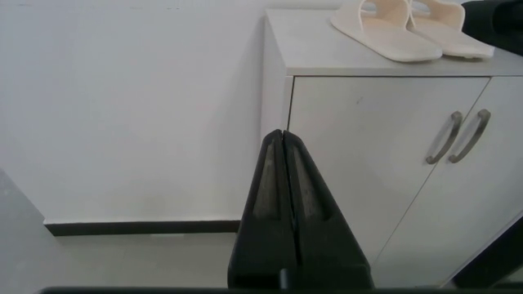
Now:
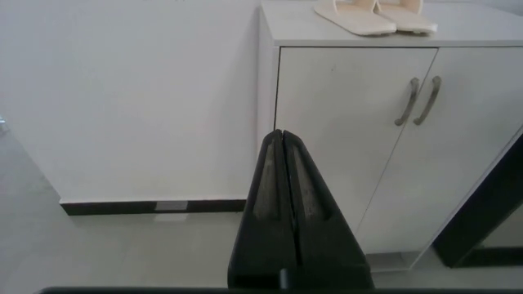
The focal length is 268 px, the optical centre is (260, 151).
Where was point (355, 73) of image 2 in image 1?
[386, 106]
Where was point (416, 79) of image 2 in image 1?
[458, 113]
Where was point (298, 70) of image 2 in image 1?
[315, 103]
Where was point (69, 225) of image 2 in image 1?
[54, 246]
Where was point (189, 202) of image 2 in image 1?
[184, 223]
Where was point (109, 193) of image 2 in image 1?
[98, 213]
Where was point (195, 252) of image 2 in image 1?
[190, 279]
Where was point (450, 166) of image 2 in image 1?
[484, 204]
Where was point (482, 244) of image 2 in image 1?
[508, 278]
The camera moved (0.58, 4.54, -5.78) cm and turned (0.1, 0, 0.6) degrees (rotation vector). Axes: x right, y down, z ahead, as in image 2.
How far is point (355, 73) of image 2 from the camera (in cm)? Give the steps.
In image 1: (386, 106)
Lens distortion: small
With the camera's turn undone = (386, 106) rotated by (-0.1, 0, -0.6) degrees = (385, 105)
Parallax in y = 105 − 73 = 32 px
Pixels from centre = 105 − 151 = -46 px
Depth = (focal length × move down − pixels from centre × move ahead) / parallax = (268 × 4.54 − (-46) × (-5.78)) / 32 = (1216.72 − 265.88) / 32 = 950.84 / 32 = 29.7 cm
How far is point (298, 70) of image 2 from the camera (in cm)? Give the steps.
In image 1: (315, 103)
Lens distortion: small
With the camera's turn undone = (315, 103) rotated by (-0.1, 0, -0.6) degrees = (314, 103)
Parallax in y = 103 − 70 = 33 px
Pixels from centre = 103 − 151 = -48 px
Depth = (focal length × move down − pixels from centre × move ahead) / parallax = (268 × 4.54 − (-48) × (-5.78)) / 33 = (1216.72 − 277.44) / 33 = 939.28 / 33 = 28.5 cm
